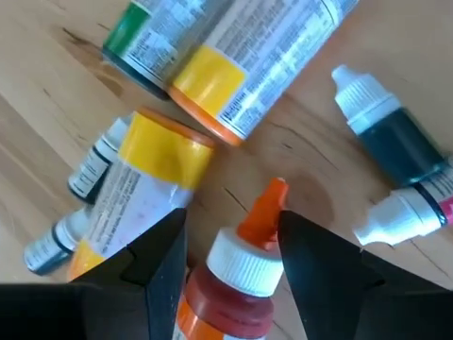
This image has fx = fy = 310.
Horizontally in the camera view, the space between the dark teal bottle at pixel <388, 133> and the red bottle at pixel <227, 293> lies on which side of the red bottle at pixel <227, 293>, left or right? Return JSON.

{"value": "right"}

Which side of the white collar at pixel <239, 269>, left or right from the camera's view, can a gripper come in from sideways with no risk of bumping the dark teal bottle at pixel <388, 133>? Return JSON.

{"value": "left"}

